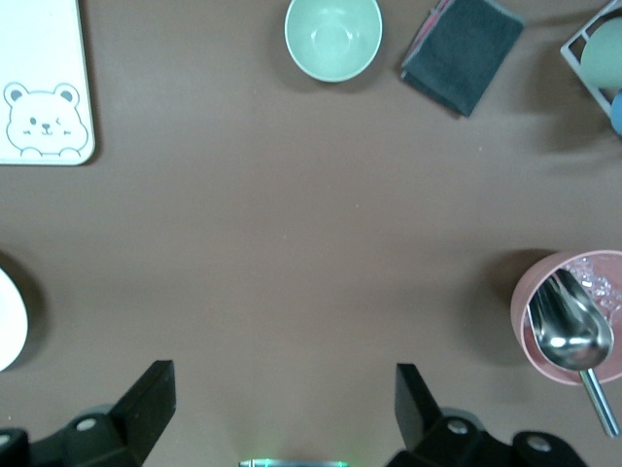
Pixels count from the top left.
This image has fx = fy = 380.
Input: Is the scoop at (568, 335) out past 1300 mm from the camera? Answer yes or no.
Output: no
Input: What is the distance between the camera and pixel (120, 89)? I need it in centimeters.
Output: about 52.5 cm
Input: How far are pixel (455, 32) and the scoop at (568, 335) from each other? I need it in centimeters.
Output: about 45.2 cm
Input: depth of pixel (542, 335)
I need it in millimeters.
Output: about 547 mm
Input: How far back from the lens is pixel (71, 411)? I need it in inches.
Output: about 25.3 in
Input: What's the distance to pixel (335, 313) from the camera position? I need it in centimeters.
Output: about 60.2 cm
